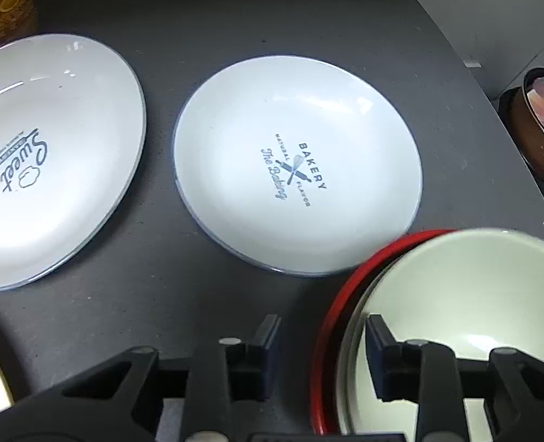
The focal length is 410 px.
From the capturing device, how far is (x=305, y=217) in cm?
27.6

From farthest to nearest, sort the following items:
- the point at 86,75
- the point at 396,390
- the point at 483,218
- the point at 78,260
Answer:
the point at 483,218, the point at 86,75, the point at 78,260, the point at 396,390

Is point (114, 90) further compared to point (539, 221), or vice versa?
point (539, 221)

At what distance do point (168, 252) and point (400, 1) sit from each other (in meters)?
0.389

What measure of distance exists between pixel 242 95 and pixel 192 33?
4.08 inches

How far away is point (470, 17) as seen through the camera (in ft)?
1.937

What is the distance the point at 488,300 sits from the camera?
18.9 centimetres

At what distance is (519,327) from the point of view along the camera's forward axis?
0.599 ft

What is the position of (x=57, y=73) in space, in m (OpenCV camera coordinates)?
(-0.172, -0.115, 0.273)

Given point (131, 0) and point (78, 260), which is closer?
point (78, 260)

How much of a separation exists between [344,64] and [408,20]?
0.422 feet

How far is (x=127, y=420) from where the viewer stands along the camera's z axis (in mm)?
65

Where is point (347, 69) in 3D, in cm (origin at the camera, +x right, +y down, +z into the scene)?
(6.6, -13.9, 35.0)

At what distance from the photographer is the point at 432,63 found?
0.379 meters

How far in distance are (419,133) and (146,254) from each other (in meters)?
0.246

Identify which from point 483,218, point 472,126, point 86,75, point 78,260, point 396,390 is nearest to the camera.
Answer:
point 396,390

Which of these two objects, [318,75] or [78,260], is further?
[318,75]

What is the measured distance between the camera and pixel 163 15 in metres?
0.340

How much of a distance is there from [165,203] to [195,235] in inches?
1.23

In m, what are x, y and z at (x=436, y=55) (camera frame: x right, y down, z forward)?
(0.173, -0.182, 0.387)

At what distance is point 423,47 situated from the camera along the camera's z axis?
387mm

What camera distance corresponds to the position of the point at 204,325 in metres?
0.244

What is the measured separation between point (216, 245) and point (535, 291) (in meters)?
0.195
